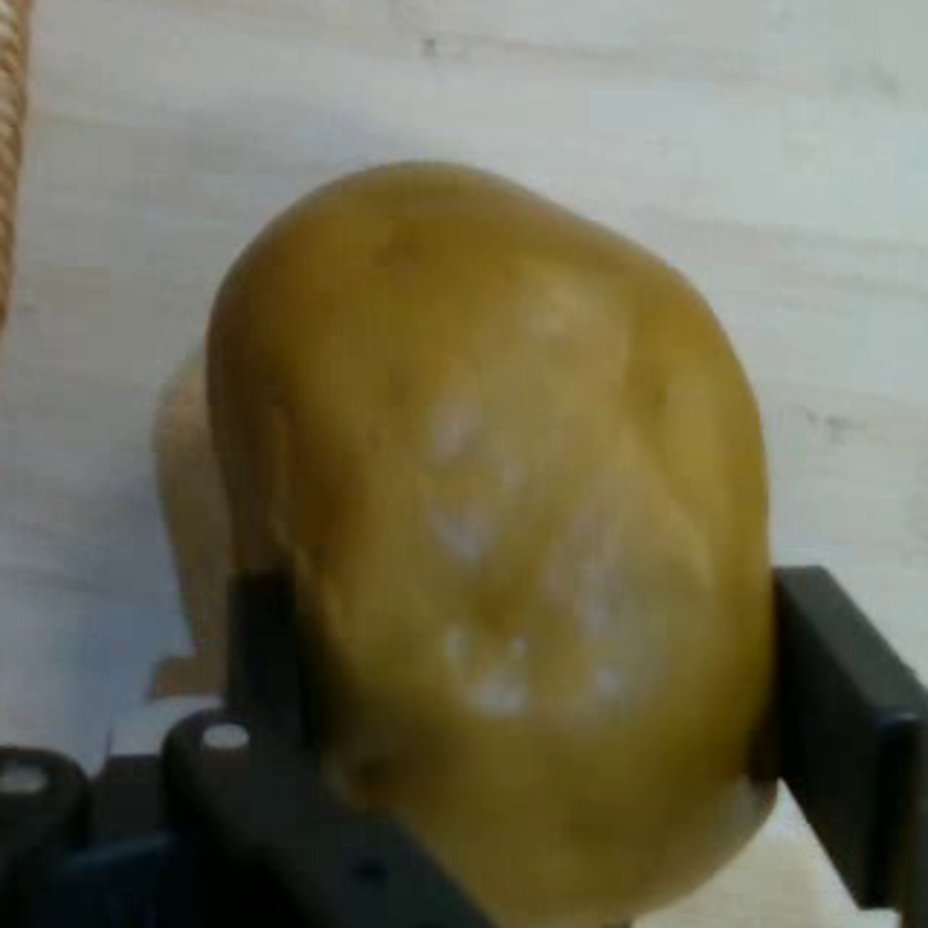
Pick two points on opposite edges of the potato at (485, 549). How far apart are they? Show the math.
Actual span: about 4.7 cm
Edges: (290, 579), (766, 507)
Span in pixels = sqrt((766 - 290)^2 + (579 - 507)^2) = 481 px
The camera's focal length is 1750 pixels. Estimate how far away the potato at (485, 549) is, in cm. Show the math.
Depth = focal length * actual span / span in pixels = 1750 * 4.7 / 481 = 17.1 cm
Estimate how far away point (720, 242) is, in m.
0.266
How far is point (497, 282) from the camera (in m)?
0.171
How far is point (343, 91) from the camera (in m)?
0.275
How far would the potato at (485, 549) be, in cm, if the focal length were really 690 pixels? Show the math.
Depth = focal length * actual span / span in pixels = 690 * 4.7 / 481 = 6.7 cm
